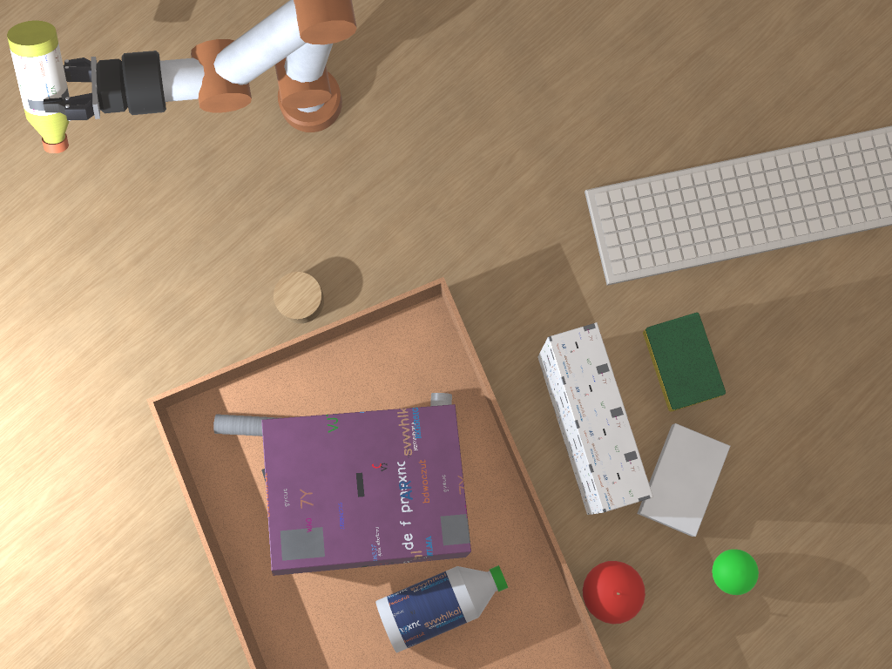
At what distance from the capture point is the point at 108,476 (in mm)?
1630

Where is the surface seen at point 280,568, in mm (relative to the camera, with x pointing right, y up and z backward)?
(-192, -270, -1462)

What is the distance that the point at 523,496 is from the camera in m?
1.622

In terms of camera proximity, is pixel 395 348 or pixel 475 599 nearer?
pixel 475 599

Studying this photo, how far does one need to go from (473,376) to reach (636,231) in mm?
287

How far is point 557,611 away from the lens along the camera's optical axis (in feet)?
5.247

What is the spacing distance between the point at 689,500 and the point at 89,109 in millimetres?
871

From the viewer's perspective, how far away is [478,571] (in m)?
1.569

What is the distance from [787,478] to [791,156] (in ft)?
1.395

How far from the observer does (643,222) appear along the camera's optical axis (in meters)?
1.667

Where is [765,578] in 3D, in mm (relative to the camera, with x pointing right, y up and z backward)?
(406, -311, -1608)

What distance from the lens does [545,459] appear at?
1632 mm

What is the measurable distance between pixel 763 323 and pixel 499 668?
0.562 metres

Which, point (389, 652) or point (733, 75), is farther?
point (733, 75)

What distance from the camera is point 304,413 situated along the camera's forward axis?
163.9 centimetres

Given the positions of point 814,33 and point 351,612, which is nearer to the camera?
point 351,612

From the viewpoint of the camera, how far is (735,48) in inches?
67.68
